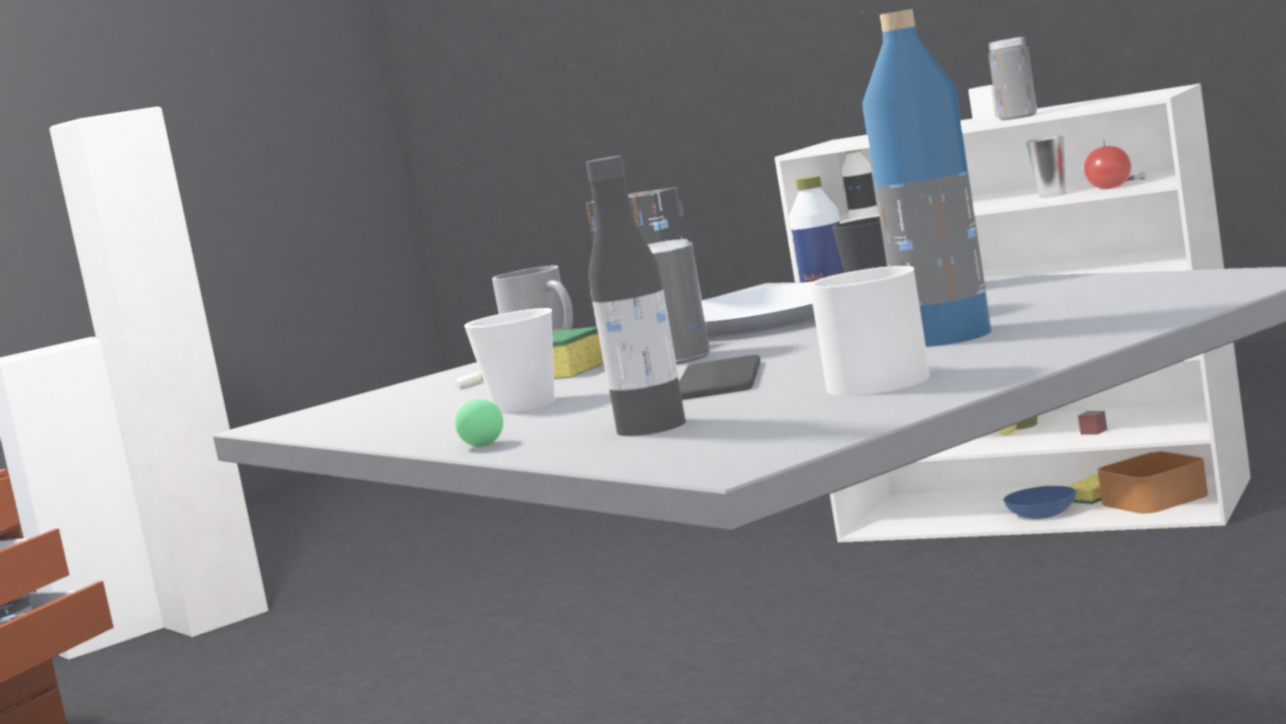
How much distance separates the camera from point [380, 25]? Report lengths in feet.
18.9 ft
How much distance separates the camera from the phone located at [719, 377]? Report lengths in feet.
5.5 ft
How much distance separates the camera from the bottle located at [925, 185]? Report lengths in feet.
5.5 ft
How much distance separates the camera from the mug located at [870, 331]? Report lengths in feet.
4.9 ft
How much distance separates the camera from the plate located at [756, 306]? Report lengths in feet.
7.0 ft
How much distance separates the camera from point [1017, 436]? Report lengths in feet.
11.4 ft
